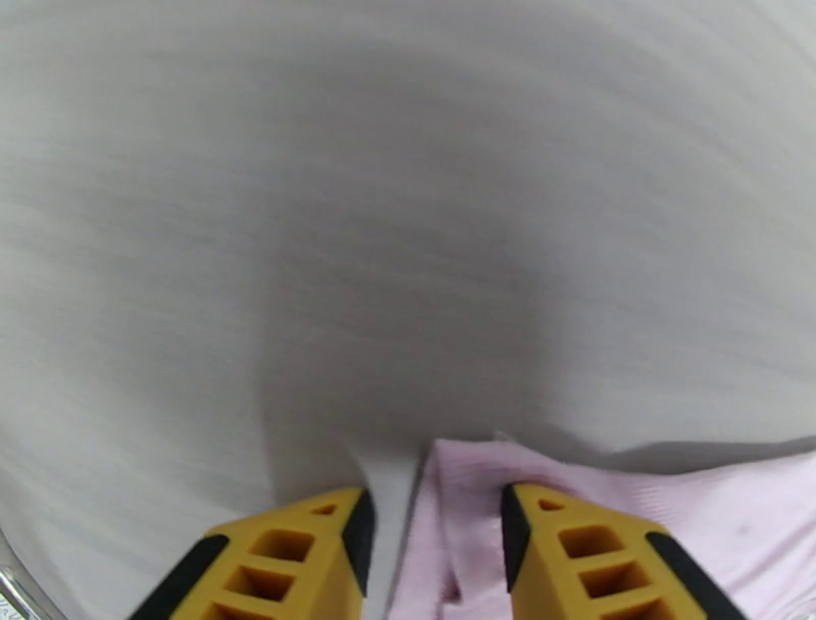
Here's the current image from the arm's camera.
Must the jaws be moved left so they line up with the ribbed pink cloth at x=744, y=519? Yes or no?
No
